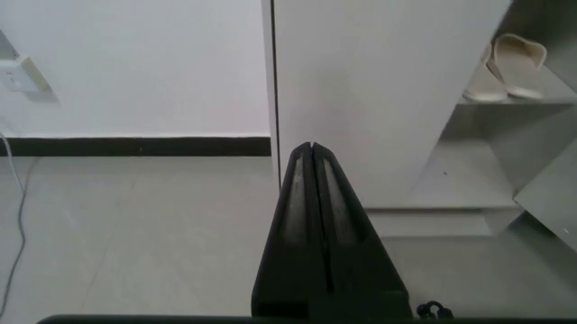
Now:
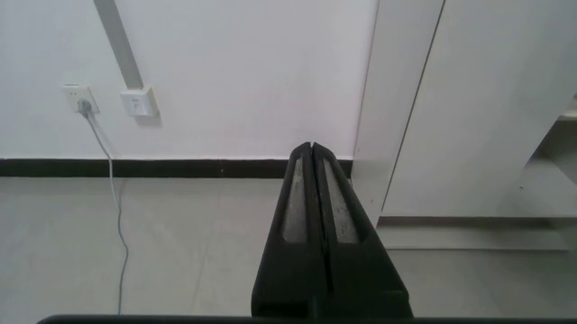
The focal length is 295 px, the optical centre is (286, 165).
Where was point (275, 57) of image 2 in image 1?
[162, 21]
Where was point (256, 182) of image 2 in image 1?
[175, 162]
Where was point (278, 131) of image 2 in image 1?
[188, 107]
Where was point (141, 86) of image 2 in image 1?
[14, 57]
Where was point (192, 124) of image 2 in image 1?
[90, 100]
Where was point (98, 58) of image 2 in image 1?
out of view
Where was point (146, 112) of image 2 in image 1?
[29, 87]
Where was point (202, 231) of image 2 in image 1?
[108, 217]
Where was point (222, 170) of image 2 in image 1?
[137, 149]
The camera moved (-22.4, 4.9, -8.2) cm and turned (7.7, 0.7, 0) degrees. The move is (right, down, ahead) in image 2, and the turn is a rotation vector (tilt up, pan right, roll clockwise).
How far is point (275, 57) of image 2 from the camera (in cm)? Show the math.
Same point in image 1: (162, 21)
Lens distortion: small
Without the rotation = (162, 21) rotated by (-7.7, -0.7, 0) degrees = (165, 67)
Shift in x = 165 - 275 = -110 px
Pixels from centre = 165 - 286 = -121 px
Depth = (focal length · move right - pixels from centre · move ahead) / shift = (295 · (-22.4) - (-121) · (-8.2)) / (-110) = (-6608 - 992.2) / (-110) = -7600.2 / (-110) = 69.1 cm
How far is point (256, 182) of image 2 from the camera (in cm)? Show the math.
Same point in image 1: (175, 162)
Lens distortion: small
Without the rotation = (175, 162) rotated by (-7.7, -0.7, 0) degrees = (170, 202)
Shift in x = 170 - 256 = -86 px
Pixels from centre = 170 - 286 = -116 px
Depth = (focal length · move right - pixels from centre · move ahead) / shift = (295 · (-22.4) - (-116) · (-8.2)) / (-86) = (-6608 - 951.2) / (-86) = -7559.2 / (-86) = 87.9 cm
